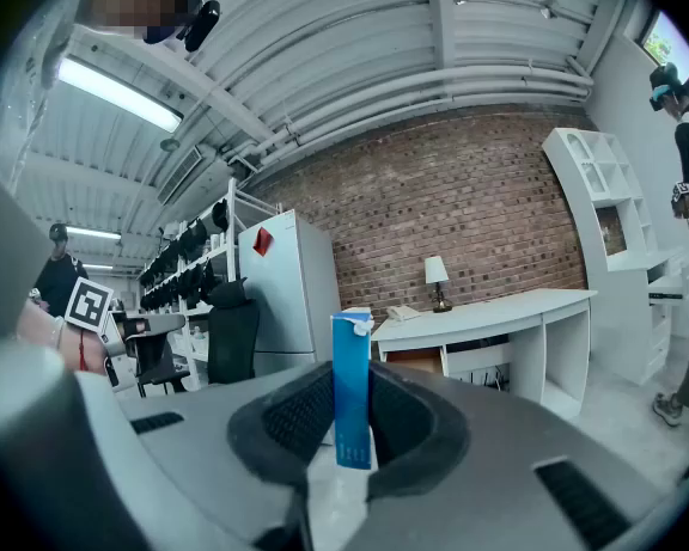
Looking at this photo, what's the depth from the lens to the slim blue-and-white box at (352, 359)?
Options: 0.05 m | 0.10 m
0.10 m
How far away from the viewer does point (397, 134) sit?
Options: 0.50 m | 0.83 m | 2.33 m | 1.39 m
1.39 m
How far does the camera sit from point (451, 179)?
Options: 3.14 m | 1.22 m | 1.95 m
1.22 m
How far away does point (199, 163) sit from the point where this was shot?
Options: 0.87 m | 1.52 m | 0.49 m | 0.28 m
1.52 m
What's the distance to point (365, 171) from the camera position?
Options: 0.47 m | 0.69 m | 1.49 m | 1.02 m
1.49 m
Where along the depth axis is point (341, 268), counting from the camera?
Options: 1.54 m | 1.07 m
1.54 m
